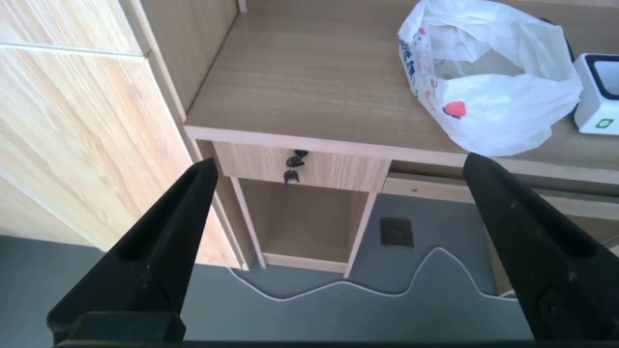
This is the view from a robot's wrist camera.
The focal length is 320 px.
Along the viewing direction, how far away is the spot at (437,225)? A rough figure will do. Roughly 1.10 metres.
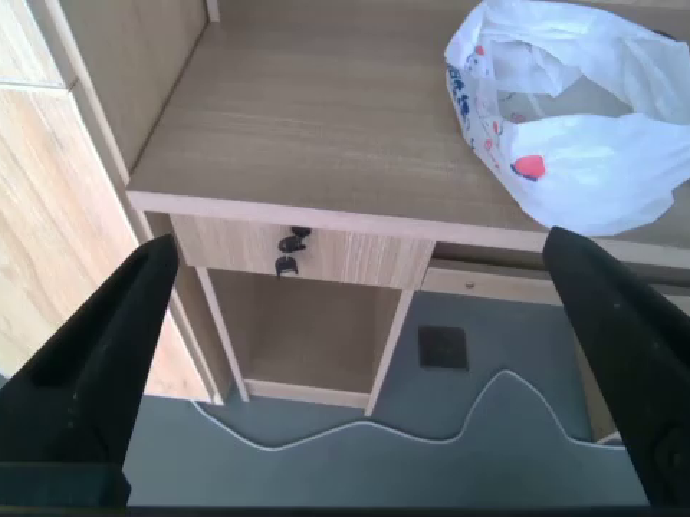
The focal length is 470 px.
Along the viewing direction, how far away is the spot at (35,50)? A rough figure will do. Roughly 0.33 metres.
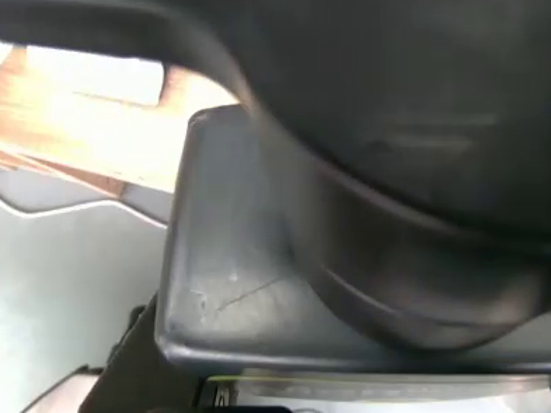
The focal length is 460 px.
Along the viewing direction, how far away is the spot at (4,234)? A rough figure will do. Roughly 1.13 metres.
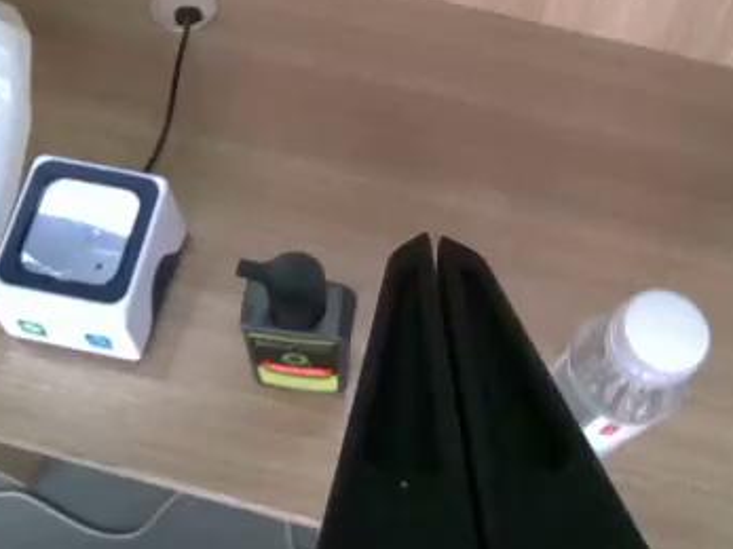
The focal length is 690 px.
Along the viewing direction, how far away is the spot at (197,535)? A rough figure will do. Roughly 1.01 metres.
